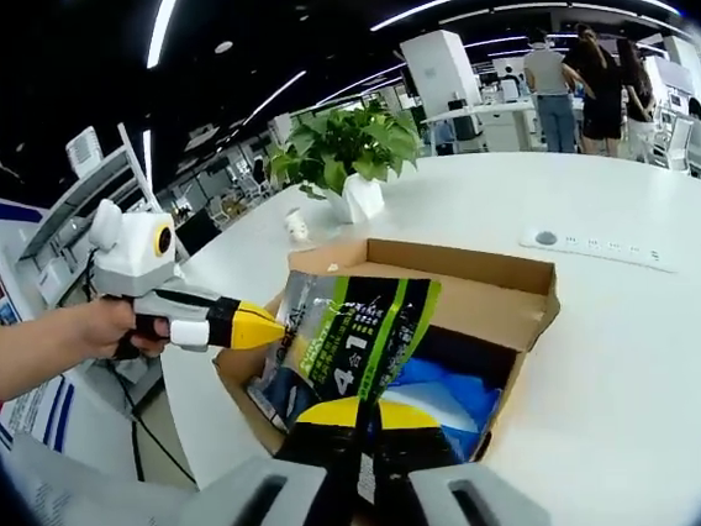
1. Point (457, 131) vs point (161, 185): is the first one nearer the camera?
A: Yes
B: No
A
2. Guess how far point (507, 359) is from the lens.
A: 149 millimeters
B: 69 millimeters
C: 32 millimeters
A
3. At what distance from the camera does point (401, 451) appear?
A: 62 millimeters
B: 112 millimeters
A
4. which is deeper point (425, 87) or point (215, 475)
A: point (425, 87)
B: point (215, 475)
A
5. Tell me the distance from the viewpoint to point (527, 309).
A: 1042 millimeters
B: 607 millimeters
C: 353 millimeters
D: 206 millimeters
D
